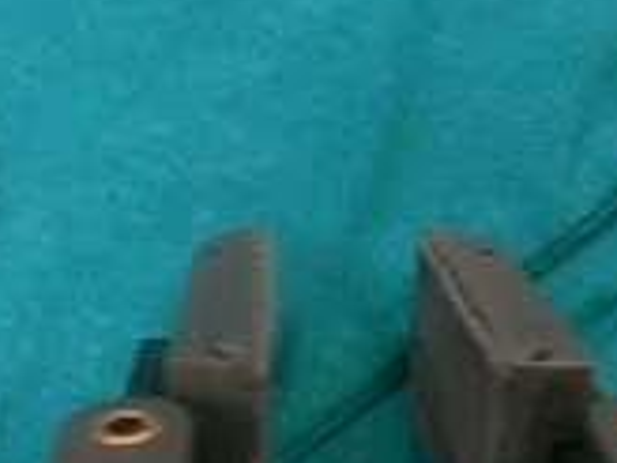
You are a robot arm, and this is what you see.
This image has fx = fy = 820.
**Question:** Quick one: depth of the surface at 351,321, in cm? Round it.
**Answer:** 10

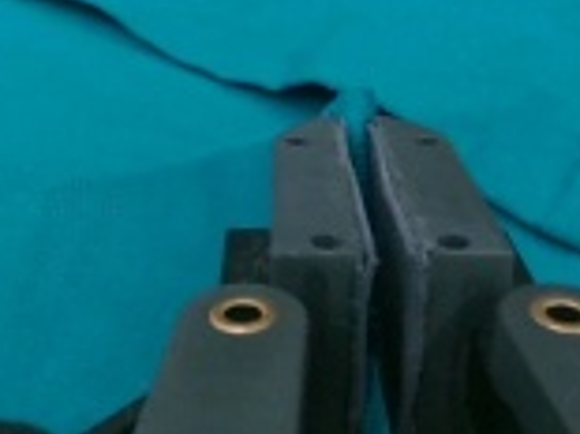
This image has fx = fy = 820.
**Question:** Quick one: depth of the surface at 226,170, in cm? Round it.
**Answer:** 22

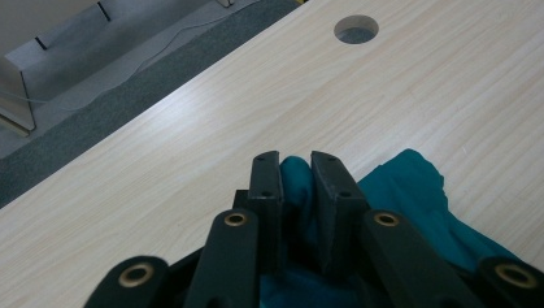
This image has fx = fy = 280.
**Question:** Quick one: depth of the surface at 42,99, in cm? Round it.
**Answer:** 149

